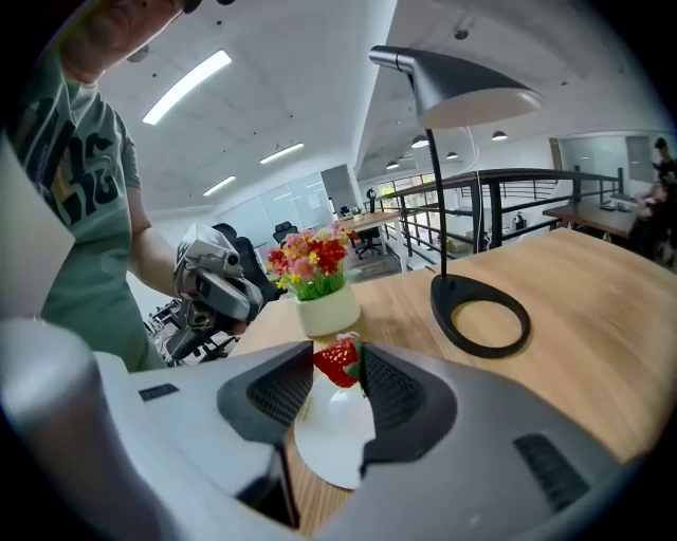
### Point <213, 199> or point <259, 285>, farther from camera?
Point <213, 199>.

### Find the depth of point <450, 271>.
Approximately 0.36m.

### Of point <331, 143> and point <374, 266>, which sits deeper in the scene?
Point <331, 143>.

### Estimate the distance that separates point <259, 285> and point <450, 271>.
Approximately 1.38m.

